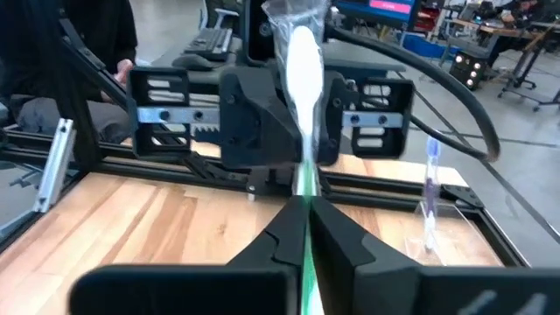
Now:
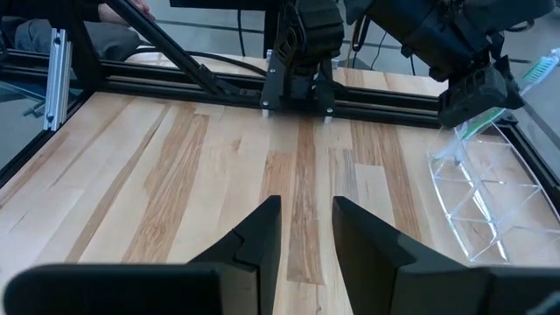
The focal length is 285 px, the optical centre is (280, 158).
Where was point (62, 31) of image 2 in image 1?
[69, 121]
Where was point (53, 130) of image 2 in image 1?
[43, 212]
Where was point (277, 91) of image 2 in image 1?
[264, 176]
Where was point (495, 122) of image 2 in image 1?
[462, 207]
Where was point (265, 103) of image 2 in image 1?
[251, 188]
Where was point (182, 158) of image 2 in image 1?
[168, 243]
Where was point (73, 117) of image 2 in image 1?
[65, 198]
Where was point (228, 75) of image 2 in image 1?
[218, 159]
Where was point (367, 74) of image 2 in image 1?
[347, 159]
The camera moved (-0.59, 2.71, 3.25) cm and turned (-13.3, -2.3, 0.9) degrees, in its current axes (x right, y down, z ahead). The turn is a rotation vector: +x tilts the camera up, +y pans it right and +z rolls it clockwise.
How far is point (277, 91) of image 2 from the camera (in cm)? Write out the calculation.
Same point in image 1: (264, 176)
Lens distortion: small
With the camera's turn undone = (264, 176) rotated by (13.3, 2.3, -0.9) degrees = (275, 110)
Disparity in y = 110 - 91 = 19 px
Pixels from centre = 110 - 158 = -48 px
Depth = (focal length * move down - pixels from centre * move ahead) / disparity = (285 * 2.71 - (-48) * 3.25) / 19 = (772.35 - (-156)) / 19 = 928.35 / 19 = 48.9 cm
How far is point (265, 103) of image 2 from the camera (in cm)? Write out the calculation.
Same point in image 1: (251, 188)
Lens distortion: small
With the camera's turn undone = (251, 188) rotated by (13.3, 2.3, -0.9) degrees = (262, 122)
Disparity in y = 122 - 103 = 19 px
Pixels from centre = 122 - 158 = -36 px
Depth = (focal length * move down - pixels from centre * move ahead) / disparity = (285 * 2.71 - (-36) * 3.25) / 19 = (772.35 - (-117)) / 19 = 889.35 / 19 = 46.8 cm
